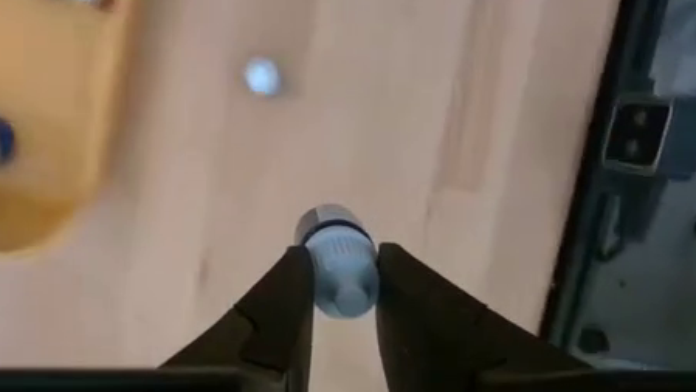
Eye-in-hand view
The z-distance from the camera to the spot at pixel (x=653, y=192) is 32.1 centimeters.
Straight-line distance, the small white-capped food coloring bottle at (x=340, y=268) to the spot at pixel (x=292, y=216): 23.0 centimeters.
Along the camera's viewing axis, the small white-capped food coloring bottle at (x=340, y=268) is 9.8 centimeters out.
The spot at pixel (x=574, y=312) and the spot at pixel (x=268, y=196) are 22.2 centimeters apart.
